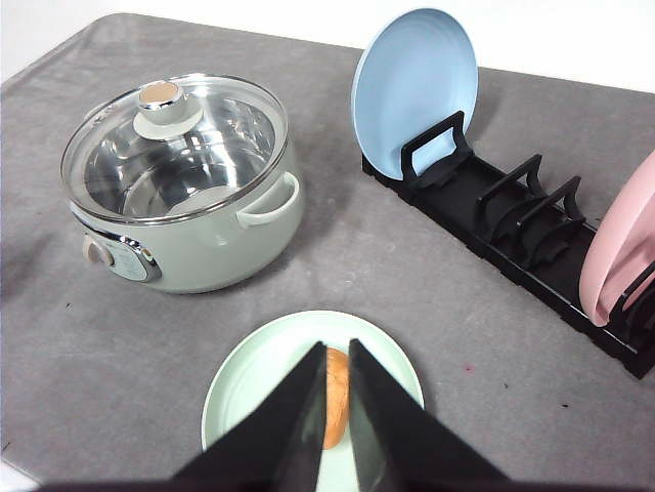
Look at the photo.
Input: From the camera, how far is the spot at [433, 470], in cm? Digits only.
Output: 6.2
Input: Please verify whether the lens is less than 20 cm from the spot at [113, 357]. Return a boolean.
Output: False
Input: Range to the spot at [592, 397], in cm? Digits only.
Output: 43.3
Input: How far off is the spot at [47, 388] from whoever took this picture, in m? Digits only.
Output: 0.475
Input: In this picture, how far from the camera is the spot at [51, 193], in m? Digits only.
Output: 0.659
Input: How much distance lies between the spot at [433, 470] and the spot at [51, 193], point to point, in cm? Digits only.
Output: 73.5
